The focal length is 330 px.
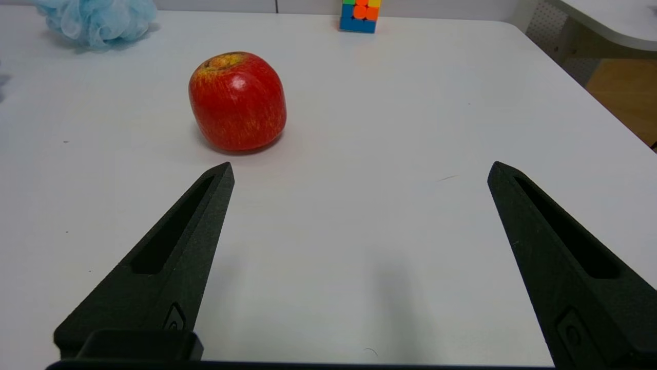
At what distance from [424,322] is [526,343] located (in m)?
0.054

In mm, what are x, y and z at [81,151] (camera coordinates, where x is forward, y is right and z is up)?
(288, -218, 31)

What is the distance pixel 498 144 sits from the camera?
1.005 ft

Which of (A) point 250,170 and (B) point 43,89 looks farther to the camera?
(B) point 43,89

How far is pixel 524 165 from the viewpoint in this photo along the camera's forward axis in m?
0.286

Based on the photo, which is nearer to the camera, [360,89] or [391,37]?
[360,89]

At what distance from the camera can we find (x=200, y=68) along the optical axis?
261 mm

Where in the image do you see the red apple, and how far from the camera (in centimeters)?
[237,102], 24.9 centimeters

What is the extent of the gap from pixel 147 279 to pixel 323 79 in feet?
1.164

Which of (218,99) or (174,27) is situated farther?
(174,27)

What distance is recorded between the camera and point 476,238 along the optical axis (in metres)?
0.228

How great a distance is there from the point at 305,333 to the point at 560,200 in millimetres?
218

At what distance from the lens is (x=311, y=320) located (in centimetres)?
18.4

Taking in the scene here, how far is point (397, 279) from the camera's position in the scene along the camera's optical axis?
20.4 cm

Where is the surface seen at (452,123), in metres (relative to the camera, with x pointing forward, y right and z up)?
(0.330, 0.121, 0.064)

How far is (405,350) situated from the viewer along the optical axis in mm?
174

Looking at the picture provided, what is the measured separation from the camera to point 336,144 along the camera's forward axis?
11.84 inches

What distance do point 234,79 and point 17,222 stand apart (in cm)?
18.1
